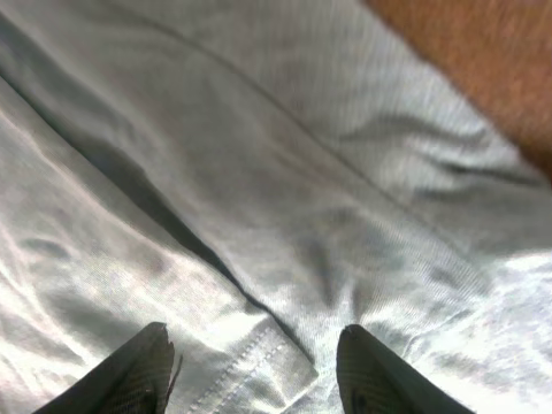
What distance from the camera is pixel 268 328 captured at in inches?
4.76

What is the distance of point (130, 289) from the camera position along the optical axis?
12.5 cm

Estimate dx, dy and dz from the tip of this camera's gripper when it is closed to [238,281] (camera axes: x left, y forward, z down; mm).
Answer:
(6, 24, -11)

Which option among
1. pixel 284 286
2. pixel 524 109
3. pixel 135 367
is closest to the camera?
pixel 135 367

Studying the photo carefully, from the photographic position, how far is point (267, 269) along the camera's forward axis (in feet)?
0.379

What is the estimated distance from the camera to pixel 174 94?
105 mm

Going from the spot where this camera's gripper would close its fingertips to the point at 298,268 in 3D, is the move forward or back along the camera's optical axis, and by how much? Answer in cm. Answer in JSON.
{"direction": "forward", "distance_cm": 1.9}

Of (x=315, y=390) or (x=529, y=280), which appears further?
(x=315, y=390)

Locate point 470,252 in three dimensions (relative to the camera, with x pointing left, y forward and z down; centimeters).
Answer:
(-5.2, 10.2, 1.2)

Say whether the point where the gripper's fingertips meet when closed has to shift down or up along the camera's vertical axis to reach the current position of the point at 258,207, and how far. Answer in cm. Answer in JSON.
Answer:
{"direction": "up", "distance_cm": 3.4}

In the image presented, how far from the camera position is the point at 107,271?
0.124m

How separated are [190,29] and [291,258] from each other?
7.1 centimetres

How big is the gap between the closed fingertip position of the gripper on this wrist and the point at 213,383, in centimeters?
4.8

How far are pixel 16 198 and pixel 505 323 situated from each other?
159mm

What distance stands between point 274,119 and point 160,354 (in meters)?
0.067

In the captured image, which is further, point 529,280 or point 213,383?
point 213,383

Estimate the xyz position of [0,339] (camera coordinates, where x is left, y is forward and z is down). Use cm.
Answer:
(10.9, 14.0, 5.3)

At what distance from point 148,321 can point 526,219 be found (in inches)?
4.62

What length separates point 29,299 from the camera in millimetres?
133

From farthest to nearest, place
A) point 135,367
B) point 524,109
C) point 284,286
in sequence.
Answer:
point 284,286 > point 524,109 > point 135,367

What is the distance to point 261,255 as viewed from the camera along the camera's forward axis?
0.376ft

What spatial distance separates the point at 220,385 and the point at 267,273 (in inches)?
1.88

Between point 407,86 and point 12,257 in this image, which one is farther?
point 12,257

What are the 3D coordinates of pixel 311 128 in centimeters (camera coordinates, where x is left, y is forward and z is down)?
(-0.9, 10.3, -2.2)

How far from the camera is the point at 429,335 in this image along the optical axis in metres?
0.114

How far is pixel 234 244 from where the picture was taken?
11.5 centimetres

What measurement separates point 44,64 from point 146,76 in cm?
3.4
